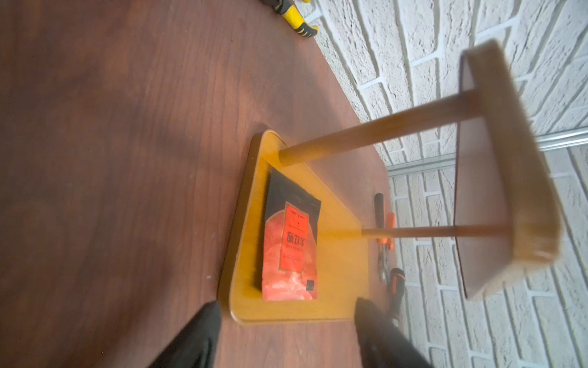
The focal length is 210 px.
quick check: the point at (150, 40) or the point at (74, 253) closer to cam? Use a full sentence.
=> In the depth comparison of the point at (150, 40) and the point at (74, 253), the closer one is the point at (74, 253).
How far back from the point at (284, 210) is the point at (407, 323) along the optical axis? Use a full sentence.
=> The additional distance from the camera to the point at (407, 323), beyond the point at (284, 210), is 46 cm.
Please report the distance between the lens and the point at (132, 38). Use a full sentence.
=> By my estimate, the point at (132, 38) is 11 cm from the camera.
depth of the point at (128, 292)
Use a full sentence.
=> Relative to the camera, the point at (128, 292) sits at a depth of 9 cm.
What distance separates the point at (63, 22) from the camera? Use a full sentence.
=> The point at (63, 22) is at a depth of 9 cm.
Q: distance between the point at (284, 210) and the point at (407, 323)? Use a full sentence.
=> The point at (284, 210) and the point at (407, 323) sit about 69 cm from each other.
